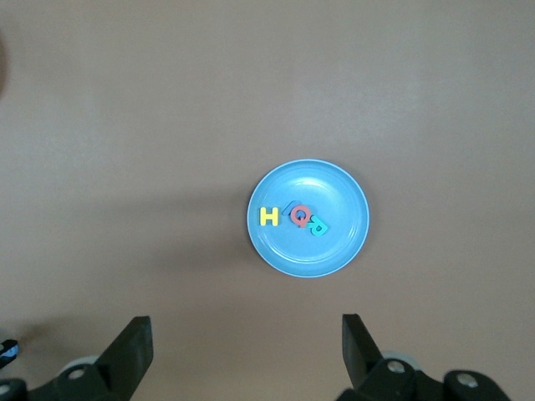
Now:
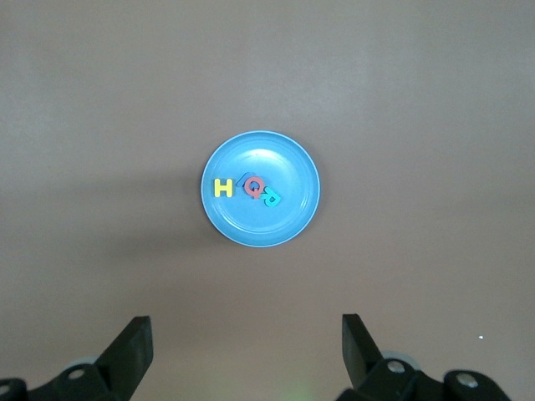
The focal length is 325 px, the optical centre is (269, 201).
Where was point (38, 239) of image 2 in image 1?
[93, 264]
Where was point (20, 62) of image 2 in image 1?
[85, 100]
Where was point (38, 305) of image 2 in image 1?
[90, 328]
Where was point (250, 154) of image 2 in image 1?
[296, 182]
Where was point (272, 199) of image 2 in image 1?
[319, 228]
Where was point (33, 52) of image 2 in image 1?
[97, 91]
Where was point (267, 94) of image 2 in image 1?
[313, 123]
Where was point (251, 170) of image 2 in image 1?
[297, 198]
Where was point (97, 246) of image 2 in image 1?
[146, 272]
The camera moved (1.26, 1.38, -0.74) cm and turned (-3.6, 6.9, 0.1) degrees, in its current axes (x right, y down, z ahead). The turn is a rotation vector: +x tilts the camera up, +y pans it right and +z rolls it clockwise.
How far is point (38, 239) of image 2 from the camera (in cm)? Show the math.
Same point in image 1: (93, 264)
Lens distortion: small
Without the rotation = (93, 264) rotated by (3.6, -6.9, -0.1) degrees = (41, 247)
Disparity in y = 247 - 239 = 8 px, too small to triangulate
Depth ≈ 56.4 cm
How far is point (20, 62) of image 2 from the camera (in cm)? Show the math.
Same point in image 1: (85, 100)
Lens distortion: small
Without the rotation = (85, 100) rotated by (3.6, -6.9, -0.1) degrees = (24, 68)
Disparity in y = 68 - 62 = 6 px, too small to triangulate
Depth ≈ 50.4 cm
